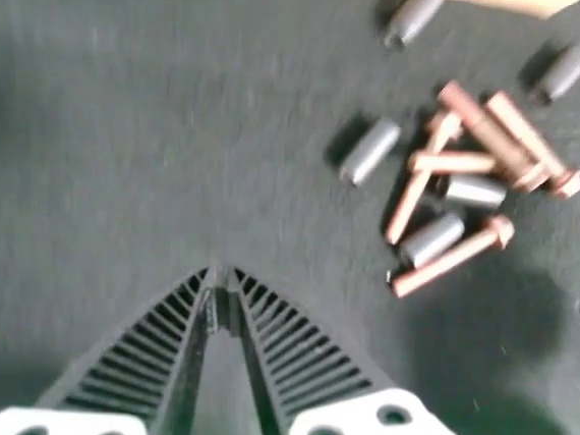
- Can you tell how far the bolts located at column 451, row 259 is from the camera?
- 9.7 in
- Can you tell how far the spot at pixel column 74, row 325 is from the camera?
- 8.7 in
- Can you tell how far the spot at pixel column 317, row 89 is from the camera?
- 9.3 in
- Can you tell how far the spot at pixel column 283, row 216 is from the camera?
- 9.3 in
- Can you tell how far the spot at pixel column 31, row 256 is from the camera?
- 8.5 in
